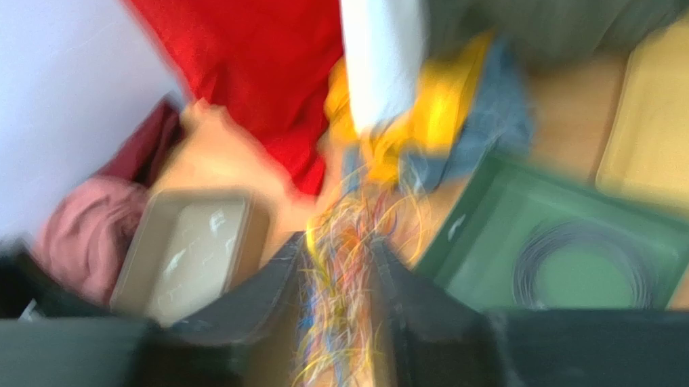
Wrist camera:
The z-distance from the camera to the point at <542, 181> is 18.2 inches.
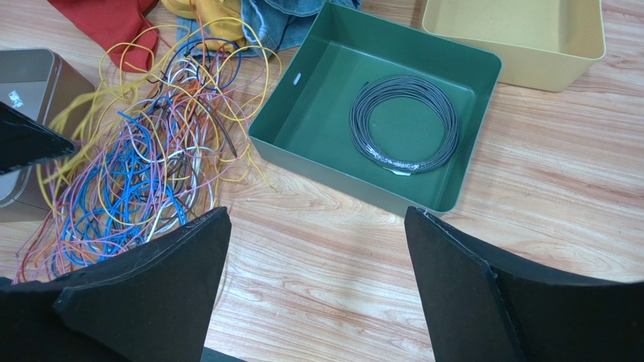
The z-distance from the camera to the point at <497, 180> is 13.4 inches.
